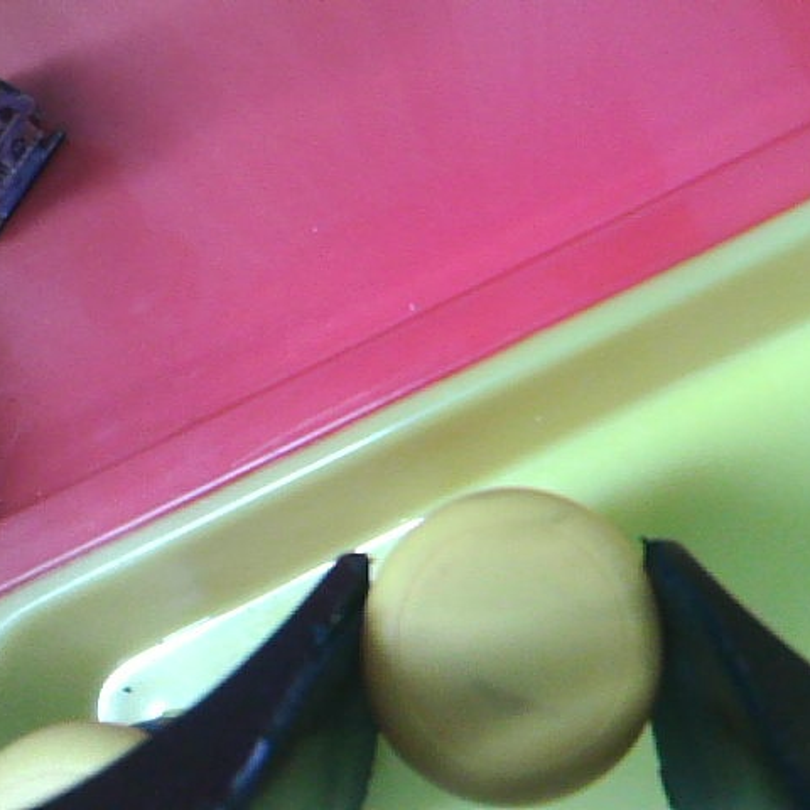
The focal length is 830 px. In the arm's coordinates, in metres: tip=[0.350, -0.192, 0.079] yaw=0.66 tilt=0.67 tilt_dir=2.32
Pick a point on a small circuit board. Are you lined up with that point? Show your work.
Small circuit board: at (12, 144)
Where the gripper would land if it went straight down: (522, 613)
Gap right in the picture ≈ -0.121 m
Gap up in the picture ≈ 0.112 m
Picture right, in the arm's axes = (cos(yaw), sin(yaw)) = (cos(0.66), sin(0.66)) = (0.790, 0.613)
Picture up, in the arm's axes = (-sin(yaw), cos(yaw)) = (-0.613, 0.790)
Move = gap right · picture right + gap up · picture up = -0.121 · (0.790, 0.613) + 0.112 · (-0.613, 0.790) = (-0.164, 0.014) m
Goal = tip + move = (0.350, -0.192) + (-0.164, 0.014) = (0.186, -0.178) m
Length of the move = √((-0.164)² + 0.014²) = 0.165 m
Lined up (within 0.02 m)? 0.165 ≥ 0.02, so no
